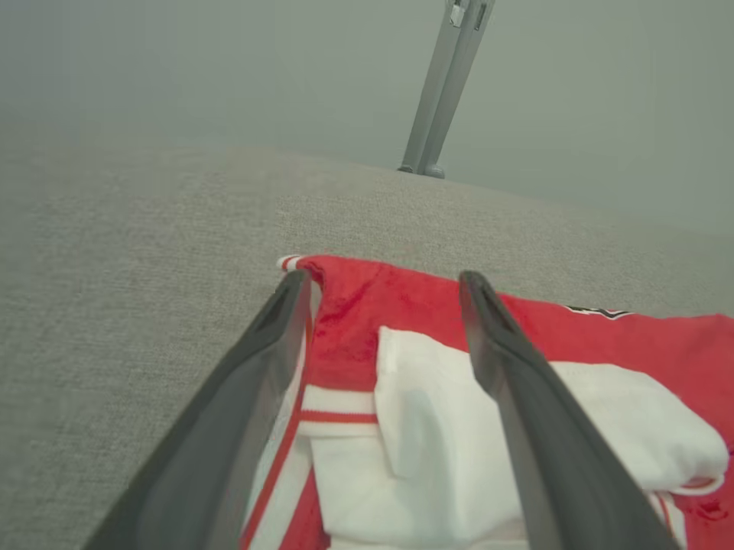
The surface at <306, 20> has a depth from the camera of 50.6 cm.
Of the surface at <47, 477> and the surface at <14, 258>, the one sitting further away is the surface at <14, 258>.
Looking at the surface at <160, 111> and the surface at <43, 224>, what sits nearer the lens is the surface at <43, 224>.
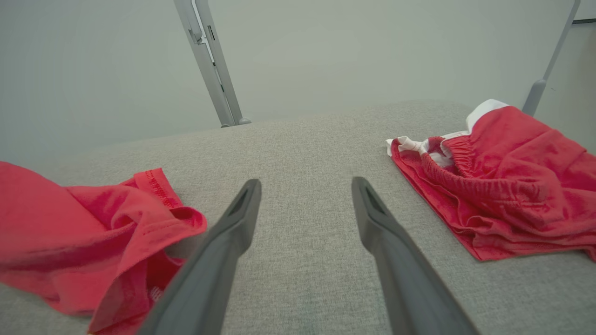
The surface at <104, 257> has a depth from the camera of 14.8 cm.
Of the surface at <56, 271> and the surface at <302, 34>, the one sitting further away is the surface at <302, 34>.
Looking at the surface at <150, 137> and the surface at <261, 255>, what sits nearer the lens is the surface at <261, 255>.
